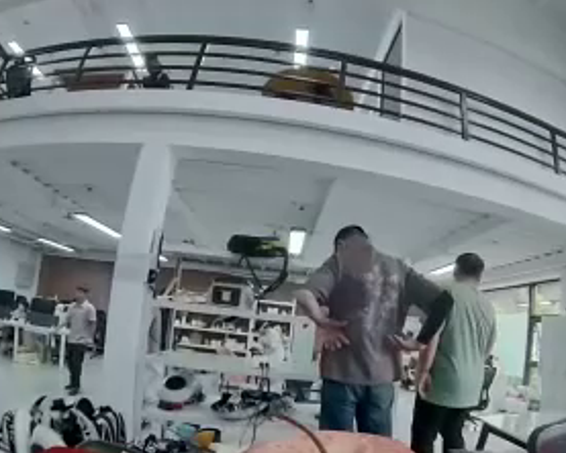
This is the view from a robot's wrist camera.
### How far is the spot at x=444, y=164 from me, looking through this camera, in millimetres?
2499 mm.

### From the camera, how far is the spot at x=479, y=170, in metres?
2.502 m.

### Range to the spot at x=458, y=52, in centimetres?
344.8 cm.

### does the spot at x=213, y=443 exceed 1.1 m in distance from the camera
Yep.

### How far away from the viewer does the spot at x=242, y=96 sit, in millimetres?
2535 mm.

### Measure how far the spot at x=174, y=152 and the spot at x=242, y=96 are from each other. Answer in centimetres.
69.8 cm.

